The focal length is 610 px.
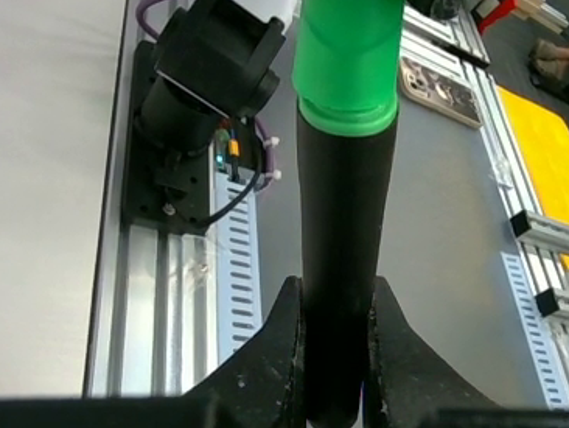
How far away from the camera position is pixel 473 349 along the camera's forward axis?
24.09 inches

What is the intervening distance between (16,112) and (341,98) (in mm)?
450

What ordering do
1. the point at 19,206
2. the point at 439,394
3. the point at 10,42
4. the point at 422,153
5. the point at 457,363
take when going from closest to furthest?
1. the point at 439,394
2. the point at 19,206
3. the point at 10,42
4. the point at 457,363
5. the point at 422,153

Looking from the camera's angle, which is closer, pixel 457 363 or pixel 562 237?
pixel 457 363

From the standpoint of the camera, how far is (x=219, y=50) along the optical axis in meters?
0.425

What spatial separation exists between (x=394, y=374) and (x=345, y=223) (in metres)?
0.028

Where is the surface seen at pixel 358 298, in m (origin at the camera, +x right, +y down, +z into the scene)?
(0.014, 0.016, 0.117)

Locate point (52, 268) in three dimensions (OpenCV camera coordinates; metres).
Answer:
(-0.158, 0.037, 0.432)

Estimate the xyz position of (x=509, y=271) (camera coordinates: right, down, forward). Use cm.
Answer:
(27.4, 7.0, 71.9)

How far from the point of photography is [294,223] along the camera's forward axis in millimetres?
572

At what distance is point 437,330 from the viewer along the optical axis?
1.960 feet

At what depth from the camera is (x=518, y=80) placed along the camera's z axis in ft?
10.910

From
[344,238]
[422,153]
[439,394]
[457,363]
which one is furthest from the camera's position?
[422,153]

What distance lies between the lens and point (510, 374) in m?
0.621

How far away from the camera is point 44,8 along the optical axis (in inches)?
21.83

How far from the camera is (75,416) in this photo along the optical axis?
1.39 inches

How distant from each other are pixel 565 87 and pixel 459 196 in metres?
3.325

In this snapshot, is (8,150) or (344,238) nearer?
(344,238)

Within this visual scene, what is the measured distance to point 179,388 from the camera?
429 mm

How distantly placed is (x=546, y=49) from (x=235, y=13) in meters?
3.595

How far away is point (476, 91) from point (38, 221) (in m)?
0.710

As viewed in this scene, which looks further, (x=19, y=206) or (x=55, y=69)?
(x=55, y=69)

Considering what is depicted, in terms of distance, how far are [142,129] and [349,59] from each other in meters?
0.446
